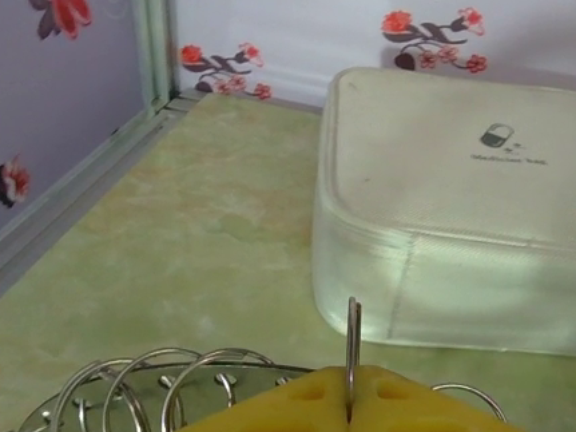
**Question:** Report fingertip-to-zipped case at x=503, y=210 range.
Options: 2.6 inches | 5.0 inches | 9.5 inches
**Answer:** 9.5 inches

